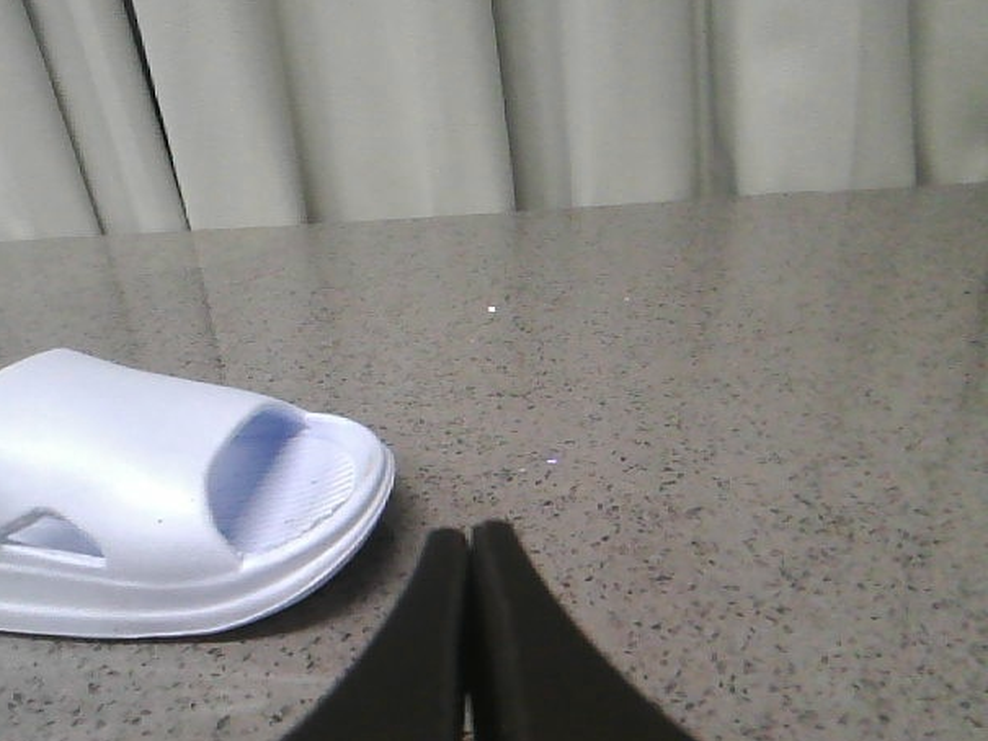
(1) Which way should I jog the tool to line it up with the slipper at <126, 503>, left or right?
Solution: left
(2) How far is the slipper at <126, 503> from where the picture was taken?
Solution: 0.222 m
